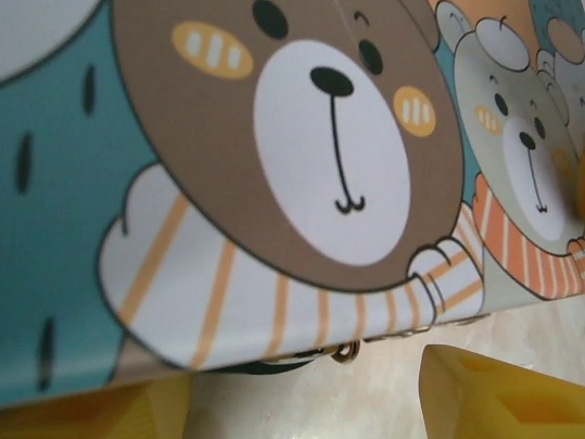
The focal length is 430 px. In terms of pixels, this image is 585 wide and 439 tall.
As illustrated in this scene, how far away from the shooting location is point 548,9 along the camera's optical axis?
10.2cm

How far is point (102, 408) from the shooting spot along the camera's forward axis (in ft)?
0.219

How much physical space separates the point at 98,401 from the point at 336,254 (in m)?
0.050

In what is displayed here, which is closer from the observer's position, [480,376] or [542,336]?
[480,376]

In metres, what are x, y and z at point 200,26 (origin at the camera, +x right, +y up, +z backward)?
(-0.009, 0.019, -0.041)

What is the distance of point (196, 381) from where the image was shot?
10.5 cm

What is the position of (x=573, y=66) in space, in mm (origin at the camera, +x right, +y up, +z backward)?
(70, 38, -103)

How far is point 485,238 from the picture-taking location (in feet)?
0.202

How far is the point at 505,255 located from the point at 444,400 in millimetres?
34

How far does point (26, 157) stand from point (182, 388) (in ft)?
0.237

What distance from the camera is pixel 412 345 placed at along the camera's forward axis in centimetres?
15.2

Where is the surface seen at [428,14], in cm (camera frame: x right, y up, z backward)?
(2.1, 3.2, -6.5)

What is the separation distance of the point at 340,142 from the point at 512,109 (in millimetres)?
48

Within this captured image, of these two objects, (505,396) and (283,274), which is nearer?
(283,274)

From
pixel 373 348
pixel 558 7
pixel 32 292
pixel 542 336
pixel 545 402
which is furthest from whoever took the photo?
pixel 542 336

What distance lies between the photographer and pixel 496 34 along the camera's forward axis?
0.080 metres

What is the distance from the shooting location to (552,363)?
206 millimetres

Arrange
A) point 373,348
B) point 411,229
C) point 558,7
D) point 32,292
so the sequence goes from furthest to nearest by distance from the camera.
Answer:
1. point 373,348
2. point 558,7
3. point 411,229
4. point 32,292

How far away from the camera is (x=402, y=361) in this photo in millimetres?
147

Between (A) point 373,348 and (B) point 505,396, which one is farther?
(A) point 373,348

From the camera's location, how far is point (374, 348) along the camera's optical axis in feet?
0.463
